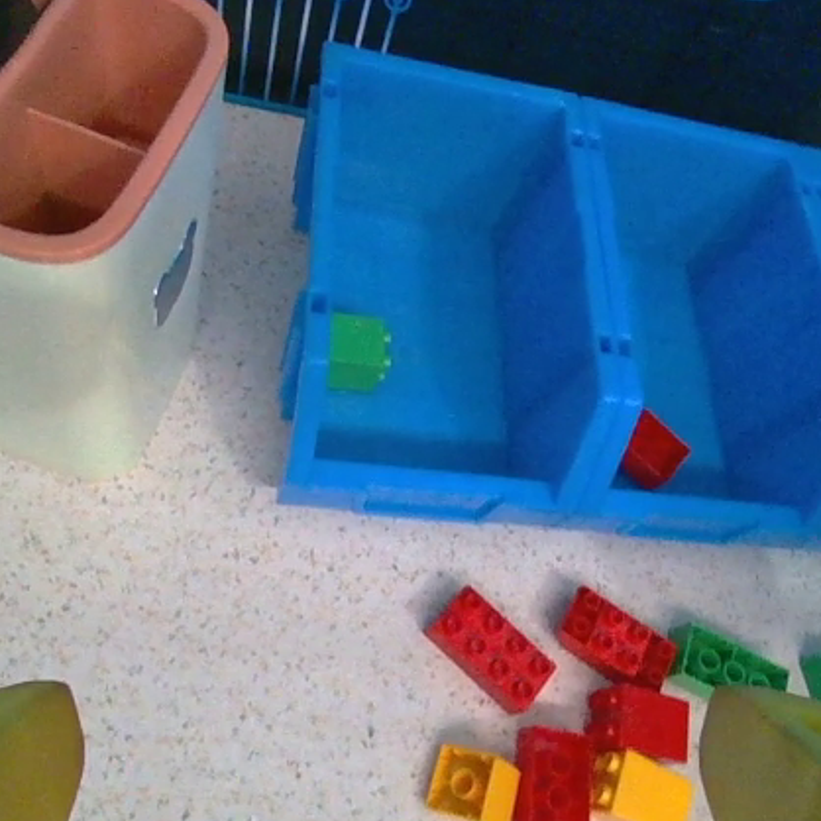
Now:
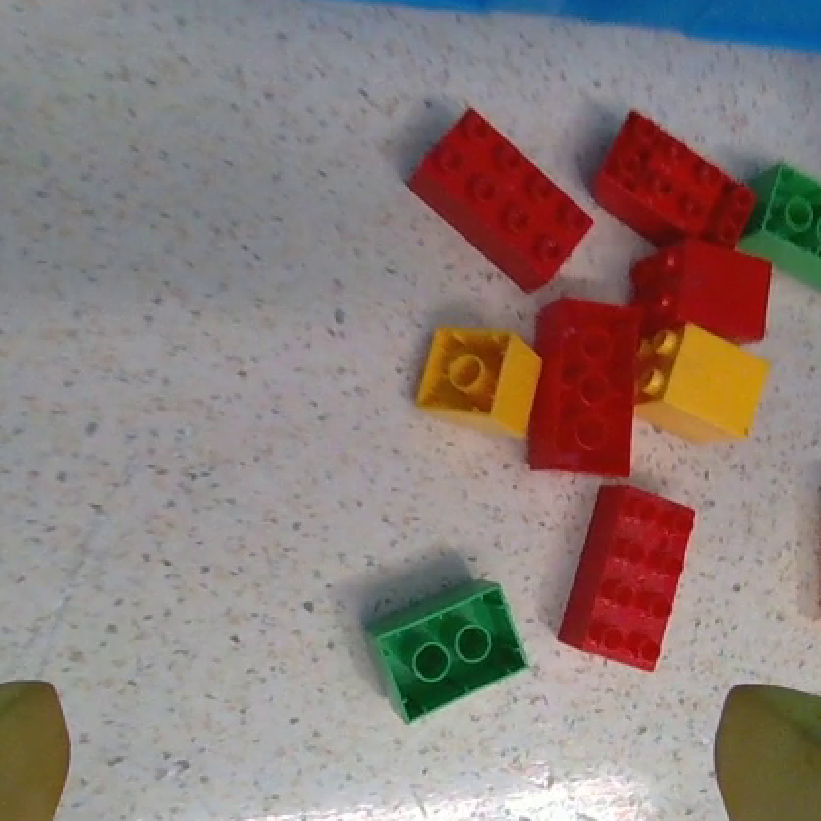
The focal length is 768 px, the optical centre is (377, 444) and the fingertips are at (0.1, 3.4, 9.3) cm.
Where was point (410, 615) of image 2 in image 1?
out of view
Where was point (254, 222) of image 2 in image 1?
[314, 659]
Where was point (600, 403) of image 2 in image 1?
[563, 810]
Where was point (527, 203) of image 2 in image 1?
[508, 656]
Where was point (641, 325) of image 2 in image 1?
[594, 746]
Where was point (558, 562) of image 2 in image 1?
out of view
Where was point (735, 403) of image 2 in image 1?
[669, 815]
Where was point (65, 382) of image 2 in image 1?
[171, 777]
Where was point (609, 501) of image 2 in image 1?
out of view
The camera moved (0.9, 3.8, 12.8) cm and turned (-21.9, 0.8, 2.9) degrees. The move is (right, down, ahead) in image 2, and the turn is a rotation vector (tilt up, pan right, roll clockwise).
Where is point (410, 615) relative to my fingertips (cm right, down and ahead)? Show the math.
Match in image 1: out of view, so can't triangulate
Depth by eye ≈ 26.5 cm
Right of the camera = (x - centre x) · depth / focal length = (410 - 377) · 26.5 / 768 = 1.1 cm
Down from the camera = (y - centre y) · depth / focal length = (615 - 444) · 26.5 / 768 = 5.9 cm
From the fingertips = (right, down, depth) - fingertips = (1.1, 5.9, 26.5) - (0.1, 3.4, 9.3) = (1.0, 2.5, 17.2) cm
Between the fingers? no
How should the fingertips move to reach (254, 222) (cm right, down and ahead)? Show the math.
Match in image 1: (314, 659)
Lens distortion: small
With the camera's turn undone = (314, 659) rotated by (21.9, -0.8, -2.9) degrees = (309, 363)
Parallax in y = 363 - 222 = 141 px
Pixels from centre = 363 - 444 = -81 px
Depth = (focal length · move down - pixels from centre · move ahead) / parallax = (768 · 3.8 - (-81) · 12.8) / 141 = (2918.4 - (-1036.8)) / 141 = 3955.2 / 141 = 28.1 cm
Right of the camera = (x - centre x) · depth / focal length = (254 - 377) · 28.1 / 768 = -4.5 cm
Down from the camera = (y - centre y) · depth / focal length = (222 - 444) · 28.1 / 768 = -8.1 cm
From the fingertips = (right, down, depth) - fingertips = (-4.5, -8.1, 28.1) - (0.1, 3.4, 9.3) = (-4.6, -11.5, 18.8) cm
Between the fingers? no
